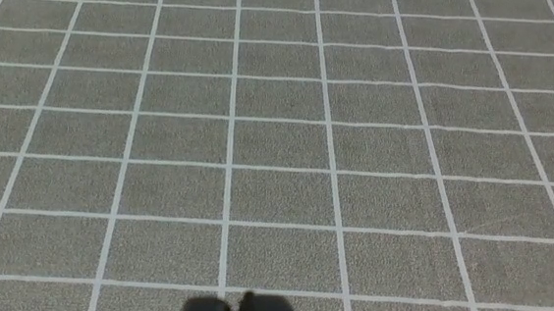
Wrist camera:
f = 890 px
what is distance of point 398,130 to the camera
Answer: 45.9 centimeters.
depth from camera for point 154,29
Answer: 52.7 centimeters.
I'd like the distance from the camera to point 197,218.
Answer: 39.2 centimeters.
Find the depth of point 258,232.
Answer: 38.7 centimeters.
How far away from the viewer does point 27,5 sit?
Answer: 54.0 centimeters.
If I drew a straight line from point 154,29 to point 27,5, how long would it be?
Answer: 8.4 centimeters.
